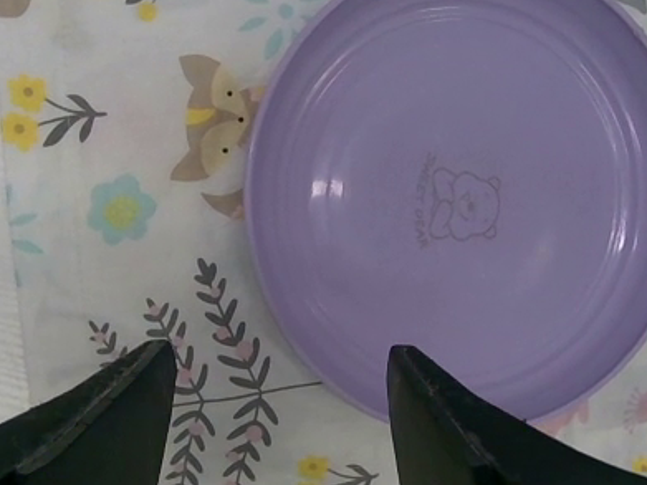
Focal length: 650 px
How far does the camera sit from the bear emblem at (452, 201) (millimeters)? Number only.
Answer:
285
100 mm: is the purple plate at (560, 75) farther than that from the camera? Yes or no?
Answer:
yes
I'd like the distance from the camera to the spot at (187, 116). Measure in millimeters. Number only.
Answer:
258
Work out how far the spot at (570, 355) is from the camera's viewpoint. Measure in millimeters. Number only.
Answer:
294
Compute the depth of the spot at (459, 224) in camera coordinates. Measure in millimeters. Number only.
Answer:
286
